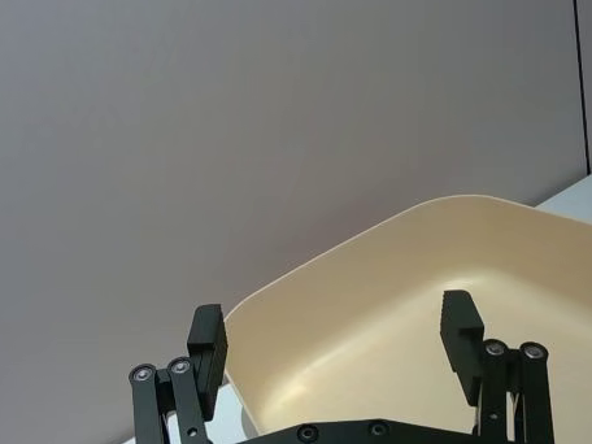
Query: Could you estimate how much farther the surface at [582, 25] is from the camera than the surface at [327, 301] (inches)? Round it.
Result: 5 inches
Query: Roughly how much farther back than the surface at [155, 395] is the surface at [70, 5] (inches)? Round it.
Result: 6 inches
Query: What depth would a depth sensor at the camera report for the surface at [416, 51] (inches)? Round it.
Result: 16 inches
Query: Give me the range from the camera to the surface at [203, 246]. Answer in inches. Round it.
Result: 15 inches
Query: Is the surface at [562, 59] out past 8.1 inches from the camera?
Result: Yes
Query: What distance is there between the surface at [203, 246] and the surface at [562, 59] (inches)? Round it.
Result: 16 inches
